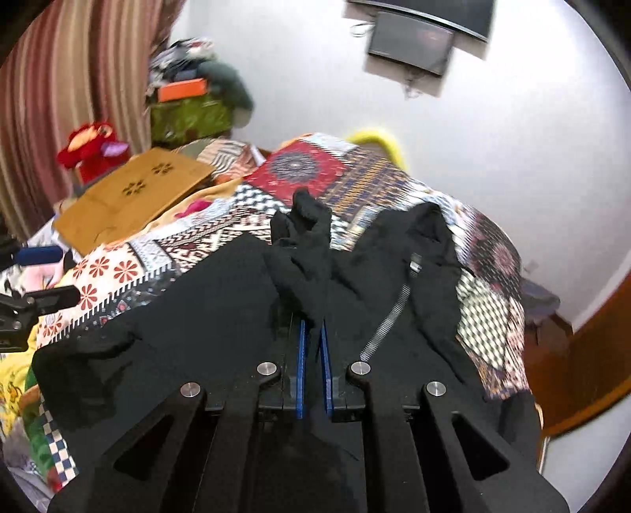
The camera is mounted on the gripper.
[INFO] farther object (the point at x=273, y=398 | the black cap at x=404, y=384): no black cap visible
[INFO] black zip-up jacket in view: yes
